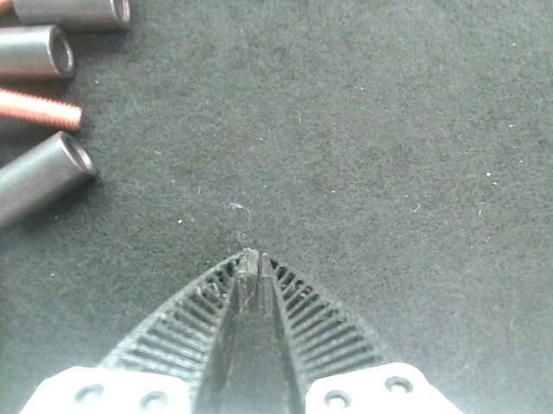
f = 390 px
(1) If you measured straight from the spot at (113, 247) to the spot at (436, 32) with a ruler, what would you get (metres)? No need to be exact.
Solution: About 0.14 metres
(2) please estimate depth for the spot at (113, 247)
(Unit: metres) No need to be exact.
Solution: About 0.13 metres
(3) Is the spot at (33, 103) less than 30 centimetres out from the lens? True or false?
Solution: True
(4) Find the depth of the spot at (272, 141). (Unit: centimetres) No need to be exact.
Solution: About 14 centimetres
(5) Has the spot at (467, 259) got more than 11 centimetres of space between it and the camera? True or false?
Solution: True
